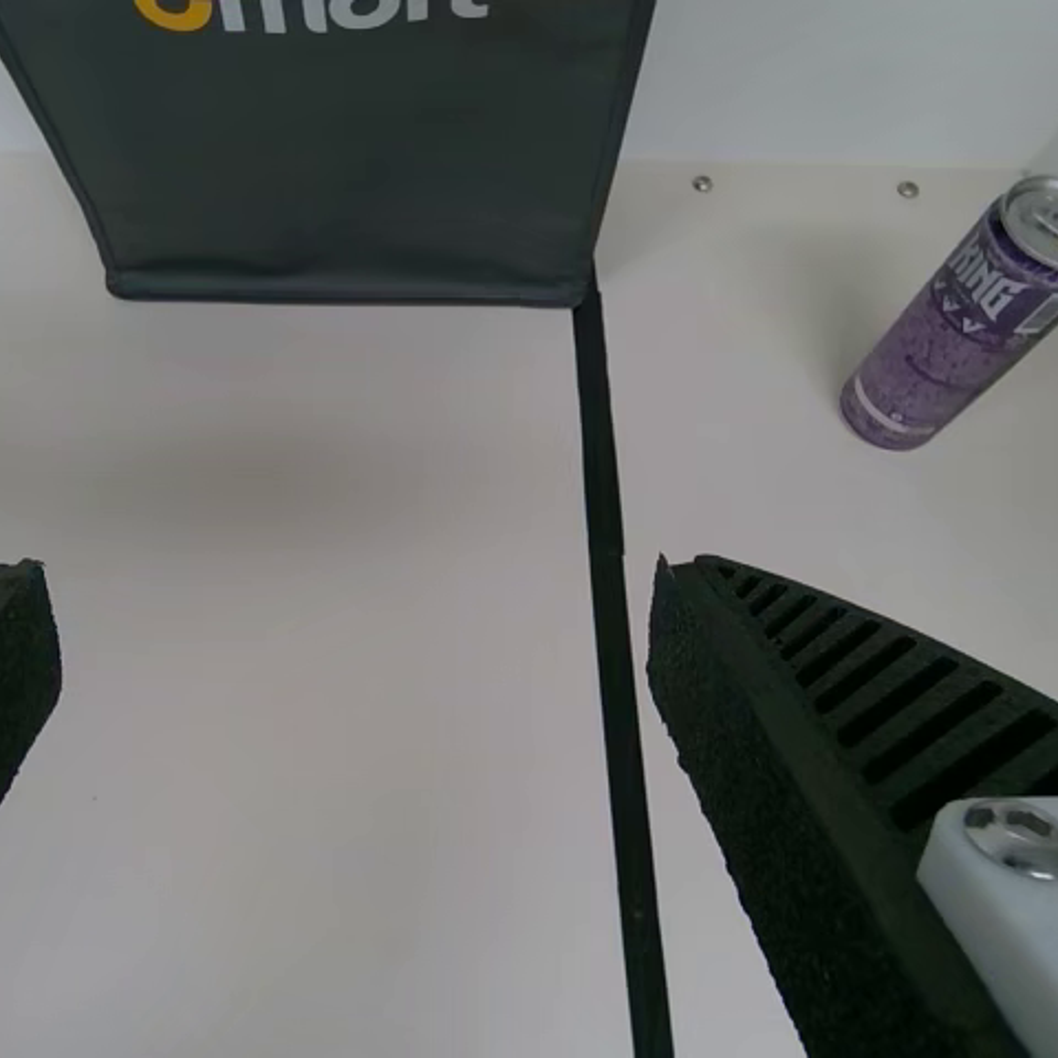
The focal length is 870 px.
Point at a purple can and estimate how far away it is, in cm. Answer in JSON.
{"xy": [970, 333], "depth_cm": 40.5}
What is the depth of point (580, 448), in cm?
49.9
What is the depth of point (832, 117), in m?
0.565
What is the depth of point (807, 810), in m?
0.072
